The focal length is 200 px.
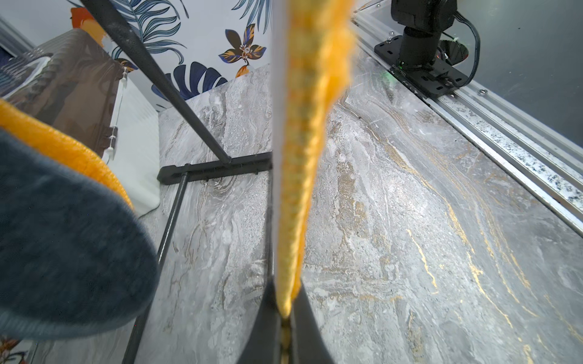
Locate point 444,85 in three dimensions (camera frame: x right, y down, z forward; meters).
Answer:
(0.283, -0.147, 0.367)

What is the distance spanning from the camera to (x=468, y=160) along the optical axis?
295 millimetres

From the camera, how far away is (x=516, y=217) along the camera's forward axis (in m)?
0.244

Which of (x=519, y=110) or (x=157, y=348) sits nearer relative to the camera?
(x=157, y=348)

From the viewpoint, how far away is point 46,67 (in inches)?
11.97

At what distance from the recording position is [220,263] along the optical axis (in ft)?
0.998

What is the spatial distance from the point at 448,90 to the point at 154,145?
0.601 metres

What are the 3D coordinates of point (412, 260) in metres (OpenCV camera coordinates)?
(0.152, 0.100, 0.247)

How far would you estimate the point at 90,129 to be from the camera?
0.300 metres

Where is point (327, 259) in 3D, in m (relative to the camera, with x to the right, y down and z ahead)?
(0.053, 0.109, 0.271)

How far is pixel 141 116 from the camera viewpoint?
1.508 feet

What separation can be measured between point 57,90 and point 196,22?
1.192ft

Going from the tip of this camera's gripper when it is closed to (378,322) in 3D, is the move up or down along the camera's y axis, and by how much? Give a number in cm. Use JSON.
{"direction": "down", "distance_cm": 10.5}

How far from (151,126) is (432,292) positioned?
1.973ft

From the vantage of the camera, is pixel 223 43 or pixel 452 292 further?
pixel 223 43

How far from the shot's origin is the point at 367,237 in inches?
10.75

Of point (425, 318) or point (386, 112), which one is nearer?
point (425, 318)

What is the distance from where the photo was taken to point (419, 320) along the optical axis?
0.217m

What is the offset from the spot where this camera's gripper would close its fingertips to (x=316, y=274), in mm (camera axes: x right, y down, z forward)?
(38, 75, 169)

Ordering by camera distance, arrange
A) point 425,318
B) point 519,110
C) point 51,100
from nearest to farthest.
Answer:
point 425,318 < point 51,100 < point 519,110

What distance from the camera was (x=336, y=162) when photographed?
1.140 feet

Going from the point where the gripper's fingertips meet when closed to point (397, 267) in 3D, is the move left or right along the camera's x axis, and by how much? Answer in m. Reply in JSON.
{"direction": "right", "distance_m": 0.134}

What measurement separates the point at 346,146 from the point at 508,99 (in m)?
0.262

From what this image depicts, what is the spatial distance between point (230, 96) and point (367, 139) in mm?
363

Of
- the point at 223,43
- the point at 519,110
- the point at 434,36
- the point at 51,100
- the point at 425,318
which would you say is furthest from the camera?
the point at 223,43

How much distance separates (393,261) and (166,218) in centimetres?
37.4

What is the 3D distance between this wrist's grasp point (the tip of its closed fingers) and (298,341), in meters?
0.037
